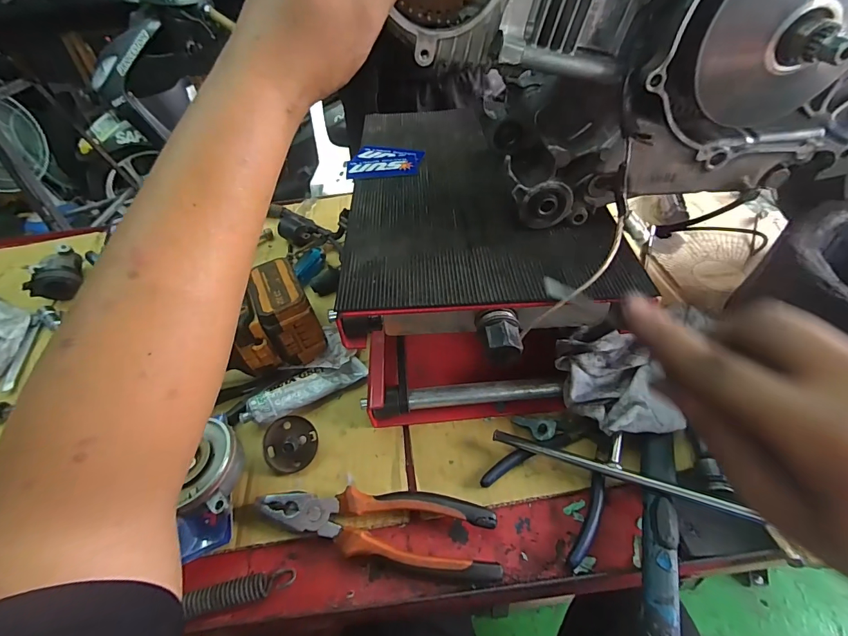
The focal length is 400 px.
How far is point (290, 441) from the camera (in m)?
0.369
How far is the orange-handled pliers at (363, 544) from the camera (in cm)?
32.5
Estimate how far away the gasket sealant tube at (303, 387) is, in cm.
41.2
